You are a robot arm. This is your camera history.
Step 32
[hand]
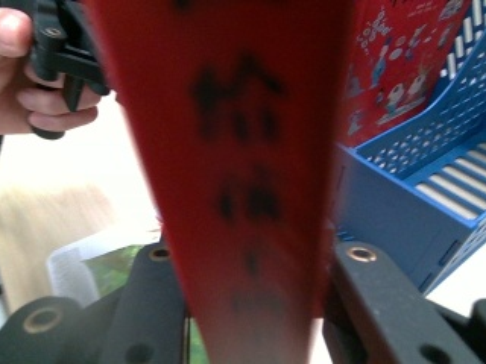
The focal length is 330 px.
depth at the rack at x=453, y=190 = 13.6 in
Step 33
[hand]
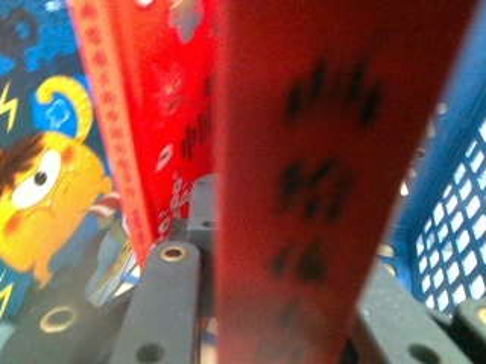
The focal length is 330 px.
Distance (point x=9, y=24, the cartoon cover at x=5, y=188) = 3.0 in
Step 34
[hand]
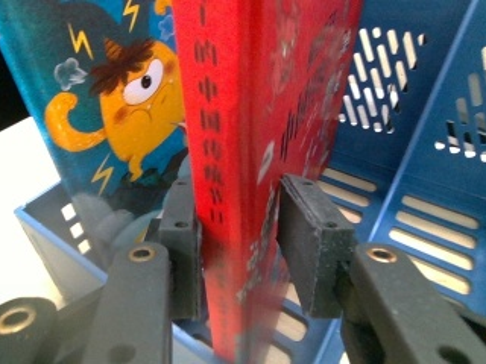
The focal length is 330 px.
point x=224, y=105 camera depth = 2.4 in
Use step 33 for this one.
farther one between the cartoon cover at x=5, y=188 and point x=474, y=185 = point x=474, y=185
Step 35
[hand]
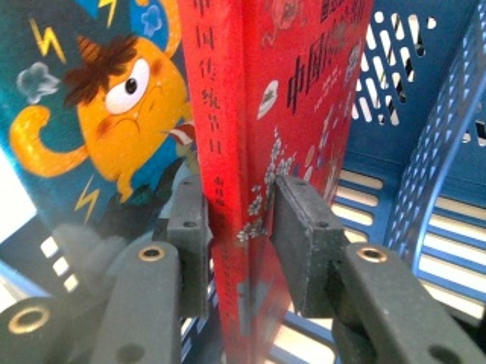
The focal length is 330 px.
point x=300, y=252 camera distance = 3.2 in
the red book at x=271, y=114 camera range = 3.4 in
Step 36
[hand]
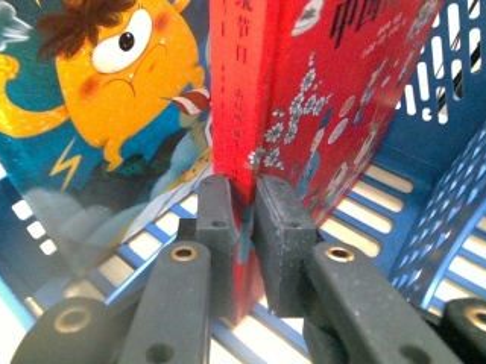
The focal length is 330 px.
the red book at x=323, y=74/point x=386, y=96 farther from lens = point x=386, y=96
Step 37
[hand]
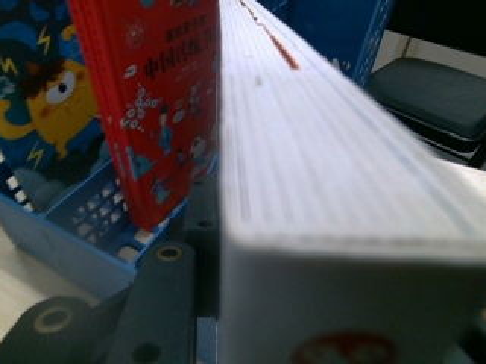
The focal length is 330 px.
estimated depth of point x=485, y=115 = 38.1 in
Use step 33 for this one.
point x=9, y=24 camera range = 5.5 in
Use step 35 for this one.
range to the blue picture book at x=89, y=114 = 6.2 in
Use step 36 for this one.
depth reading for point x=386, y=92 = 7.9 in
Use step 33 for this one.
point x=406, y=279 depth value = 11.2 in
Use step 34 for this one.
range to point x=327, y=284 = 3.1 in
